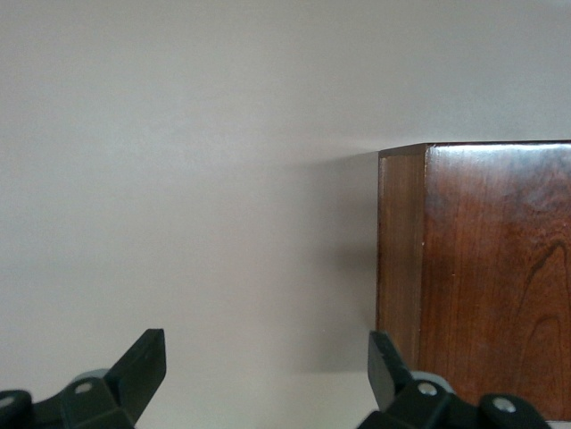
**Question:** Between the surface at [188, 345] and the box at [483, 278], which is further from where the shot was taken?
**Answer:** surface at [188, 345]

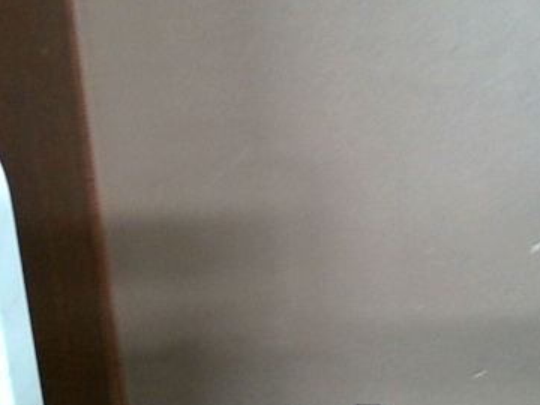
**Question:** Between the handle at [5, 302] and the surface at [441, 87], which is further from where the shot was taken?
**Answer:** surface at [441, 87]

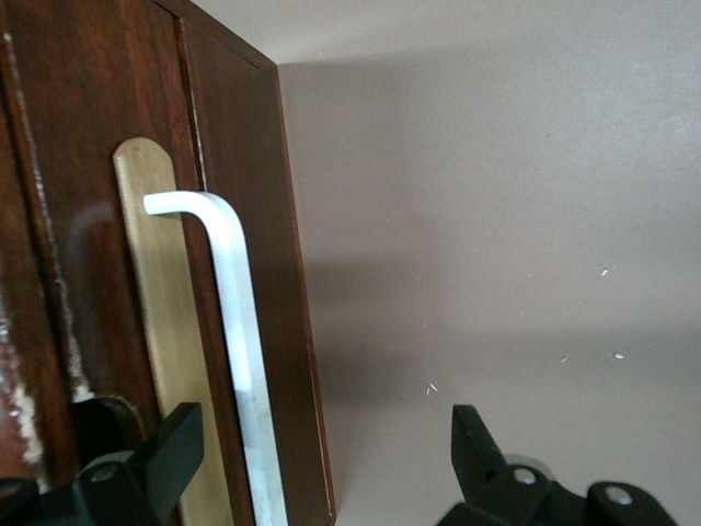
**Question:** Between the surface at [183, 326] and the drawer at [111, 275], which is further from where the shot was taken?
**Answer:** surface at [183, 326]

